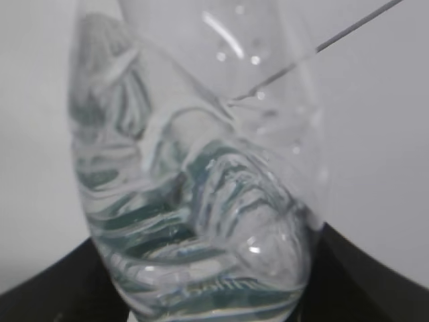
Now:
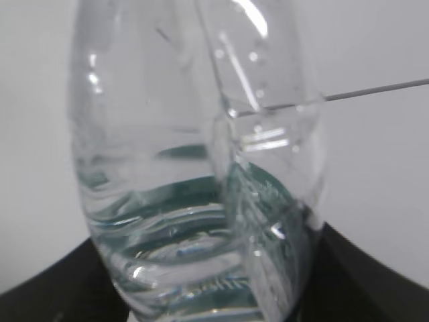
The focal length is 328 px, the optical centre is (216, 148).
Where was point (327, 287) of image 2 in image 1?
on the gripper
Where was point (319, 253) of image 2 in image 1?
on the gripper
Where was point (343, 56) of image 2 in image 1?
out of view
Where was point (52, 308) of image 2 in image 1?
on the gripper
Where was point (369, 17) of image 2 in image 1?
out of view
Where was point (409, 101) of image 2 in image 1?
out of view
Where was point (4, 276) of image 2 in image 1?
hidden
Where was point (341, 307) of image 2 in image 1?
on the gripper
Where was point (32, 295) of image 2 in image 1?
on the gripper
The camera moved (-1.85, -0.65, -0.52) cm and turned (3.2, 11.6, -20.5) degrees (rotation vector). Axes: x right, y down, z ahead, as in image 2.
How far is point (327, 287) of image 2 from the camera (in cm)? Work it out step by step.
Same point in image 1: it moves with the camera, so can't triangulate
Depth by eye ≈ 7.9 cm
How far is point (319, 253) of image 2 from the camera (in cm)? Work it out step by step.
Same point in image 1: it moves with the camera, so can't triangulate
Depth by eye ≈ 8.4 cm
